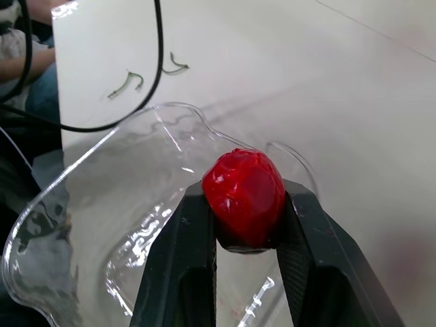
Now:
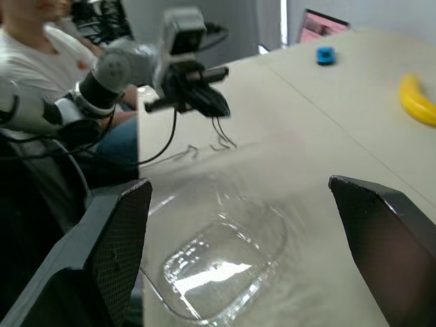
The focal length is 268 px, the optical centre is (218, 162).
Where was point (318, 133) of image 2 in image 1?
[314, 24]
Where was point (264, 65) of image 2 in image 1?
out of view
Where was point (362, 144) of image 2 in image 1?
[383, 29]
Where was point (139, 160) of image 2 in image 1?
[61, 105]
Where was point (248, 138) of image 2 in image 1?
[214, 48]
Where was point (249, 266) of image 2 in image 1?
hidden
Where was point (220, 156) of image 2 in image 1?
[175, 80]
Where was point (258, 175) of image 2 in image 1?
[236, 98]
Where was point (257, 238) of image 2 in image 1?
hidden
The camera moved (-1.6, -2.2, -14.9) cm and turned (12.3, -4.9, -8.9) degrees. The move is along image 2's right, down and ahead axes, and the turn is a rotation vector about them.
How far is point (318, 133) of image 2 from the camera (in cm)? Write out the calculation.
Same point in image 1: (314, 24)
Lens distortion: small
Corrected for the turn = (314, 24) rotated by (-12.3, 4.9, 8.9) degrees = (348, 104)
Disparity in x = 348 - 318 = 30 px
Pixels from centre = 348 - 218 = 130 px
Depth = (focal length × move right - pixels from centre × move ahead) / disparity = (268 × (-1.6) - 130 × (-14.9)) / 30 = (-428.8 - (-1937)) / 30 = 1508.2 / 30 = 50.3 cm
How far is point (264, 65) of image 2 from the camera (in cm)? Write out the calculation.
Same point in image 1: out of view, so can't triangulate
Depth ≈ 77.6 cm
